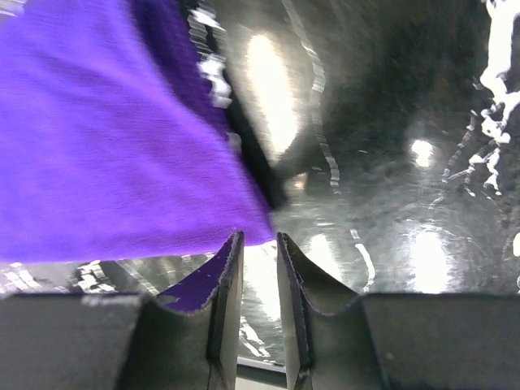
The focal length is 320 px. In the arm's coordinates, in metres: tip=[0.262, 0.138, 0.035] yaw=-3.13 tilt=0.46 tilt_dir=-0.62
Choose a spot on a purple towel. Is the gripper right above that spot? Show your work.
Purple towel: pixel (116, 172)
Going straight down, the gripper lands at: (277, 209)
Error right in the picture ≈ -0.098 m
Error up in the picture ≈ 0.008 m
Picture right, in the arm's axes = (cos(yaw), sin(yaw)) = (cos(-3.13), sin(-3.13)) = (-1.000, -0.012)
Picture up, in the arm's axes = (-sin(yaw), cos(yaw)) = (0.012, -1.000)
Move = error right * picture right + error up * picture up = -0.098 * (-1.000, -0.012) + 0.008 * (0.012, -1.000) = (0.098, -0.007) m
New position = tip + move = (0.262, 0.138) + (0.098, -0.007) = (0.360, 0.131) m
Distance to move = sqrt(0.098^2 + (-0.007)^2) = 0.098 m
Lined up (within 0.02 m)? 0.098 >= 0.02, so no
